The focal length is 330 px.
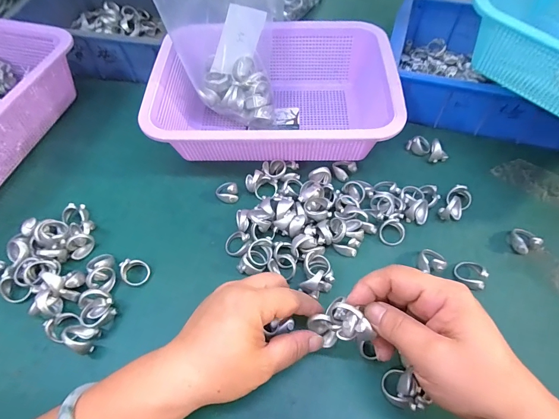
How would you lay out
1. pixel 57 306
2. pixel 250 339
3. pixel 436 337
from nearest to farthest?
pixel 436 337 → pixel 250 339 → pixel 57 306

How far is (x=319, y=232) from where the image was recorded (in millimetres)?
320

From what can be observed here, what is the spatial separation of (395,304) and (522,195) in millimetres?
231

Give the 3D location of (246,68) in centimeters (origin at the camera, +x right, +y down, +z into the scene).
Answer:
(-4.0, -17.3, 40.8)

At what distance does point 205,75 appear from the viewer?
0.40 metres

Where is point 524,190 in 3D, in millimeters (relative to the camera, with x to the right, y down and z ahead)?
(267, -21, 362)

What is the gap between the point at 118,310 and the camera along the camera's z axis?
302mm

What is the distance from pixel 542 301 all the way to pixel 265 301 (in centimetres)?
25.7

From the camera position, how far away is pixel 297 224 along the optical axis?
323 mm

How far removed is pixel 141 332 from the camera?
29.7cm

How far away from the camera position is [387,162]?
1.286 ft

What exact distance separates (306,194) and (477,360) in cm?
19.5

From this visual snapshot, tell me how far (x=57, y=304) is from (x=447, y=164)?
42.4 centimetres

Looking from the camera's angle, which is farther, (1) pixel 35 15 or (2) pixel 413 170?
(1) pixel 35 15

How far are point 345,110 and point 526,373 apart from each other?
332mm

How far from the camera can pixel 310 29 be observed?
40.4 centimetres

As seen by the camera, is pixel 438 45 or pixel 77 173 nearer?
pixel 77 173

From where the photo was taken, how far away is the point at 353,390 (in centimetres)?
26.5

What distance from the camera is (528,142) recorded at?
0.38 m

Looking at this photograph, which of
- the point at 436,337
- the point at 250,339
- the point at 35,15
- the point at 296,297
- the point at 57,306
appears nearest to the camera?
the point at 436,337

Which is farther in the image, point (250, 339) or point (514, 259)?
point (514, 259)

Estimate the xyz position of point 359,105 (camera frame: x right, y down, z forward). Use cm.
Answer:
(10.0, -13.0, 41.5)

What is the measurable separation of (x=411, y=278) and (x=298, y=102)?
299 millimetres
